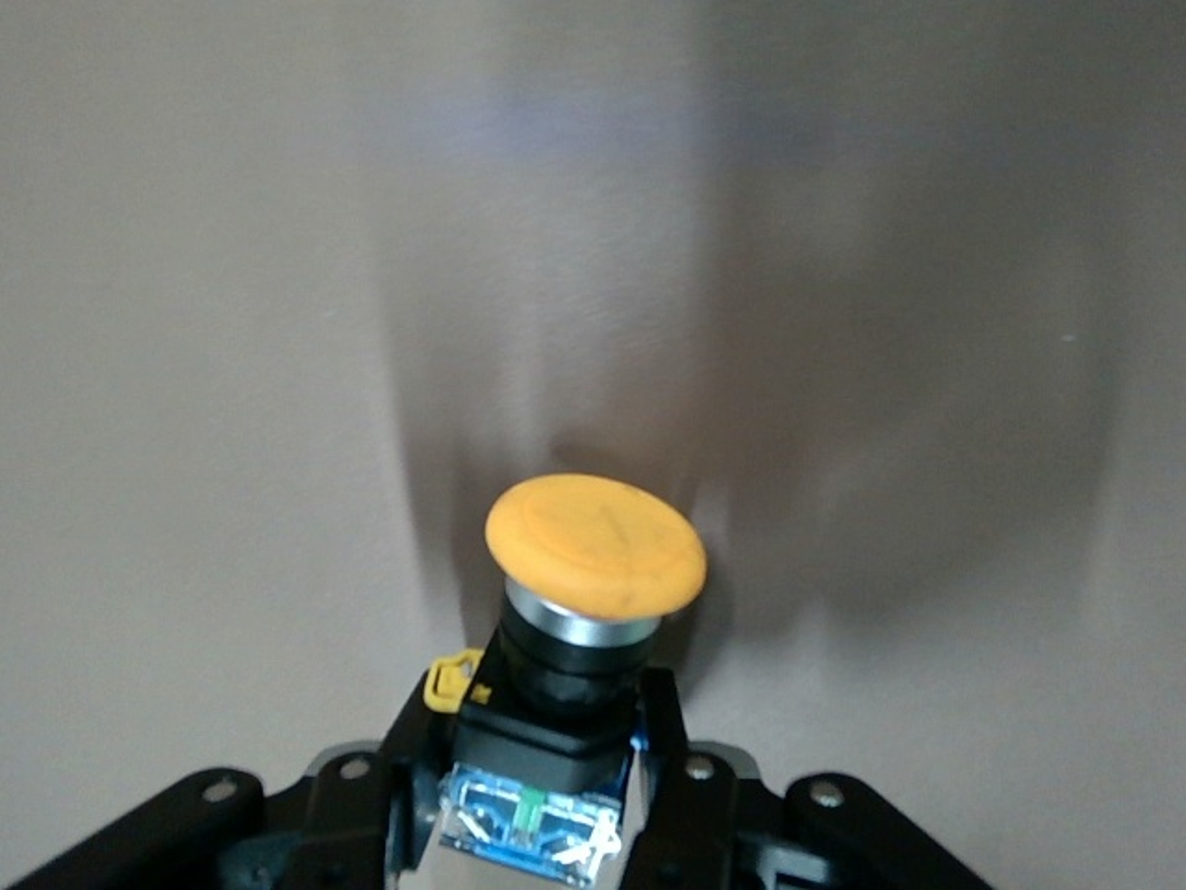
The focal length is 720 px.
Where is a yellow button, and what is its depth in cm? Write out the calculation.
Location: (595, 546)
Opposite edges: (492, 512), (703, 582)
Size in the image = √((703 − 492)² + (582 − 512)²) = 222 px
Real size ≈ 3.7 cm
Depth = focal length × real size / size in the image = 720 × 3.7 / 222 = 12.0 cm
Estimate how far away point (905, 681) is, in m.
0.148
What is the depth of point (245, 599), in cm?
17.5
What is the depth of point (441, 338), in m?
0.142
